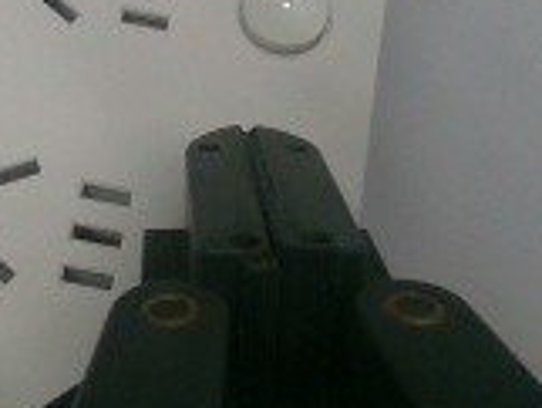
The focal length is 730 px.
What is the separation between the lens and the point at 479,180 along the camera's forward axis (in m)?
0.157

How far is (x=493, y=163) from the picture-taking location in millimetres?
159

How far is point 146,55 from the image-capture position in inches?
4.51

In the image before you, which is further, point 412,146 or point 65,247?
point 412,146

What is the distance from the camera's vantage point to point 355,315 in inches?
2.92

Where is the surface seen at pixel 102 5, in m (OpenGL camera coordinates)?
(-0.027, 0.032, -0.115)

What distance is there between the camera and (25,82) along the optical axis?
0.361ft

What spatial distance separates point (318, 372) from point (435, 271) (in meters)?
0.078

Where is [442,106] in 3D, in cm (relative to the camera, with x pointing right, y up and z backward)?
(3.5, 2.1, -15.9)

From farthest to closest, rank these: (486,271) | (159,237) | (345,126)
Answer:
(486,271) > (345,126) > (159,237)

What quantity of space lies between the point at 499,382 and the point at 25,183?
72 millimetres

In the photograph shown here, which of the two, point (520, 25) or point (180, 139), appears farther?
point (520, 25)

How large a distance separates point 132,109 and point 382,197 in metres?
0.060

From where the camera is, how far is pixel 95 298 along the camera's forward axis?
0.348 feet

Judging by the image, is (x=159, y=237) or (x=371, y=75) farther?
(x=371, y=75)

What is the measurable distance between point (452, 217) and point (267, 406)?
0.086 m

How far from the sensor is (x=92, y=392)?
0.060m

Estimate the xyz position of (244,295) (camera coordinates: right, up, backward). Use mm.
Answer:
(-3, -9, -74)

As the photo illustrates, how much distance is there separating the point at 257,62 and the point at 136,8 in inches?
0.85

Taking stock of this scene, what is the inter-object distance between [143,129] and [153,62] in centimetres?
1.1

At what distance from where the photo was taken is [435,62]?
0.160m

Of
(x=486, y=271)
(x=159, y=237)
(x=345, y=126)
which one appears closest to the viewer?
(x=159, y=237)

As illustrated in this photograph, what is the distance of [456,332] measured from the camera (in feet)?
0.235
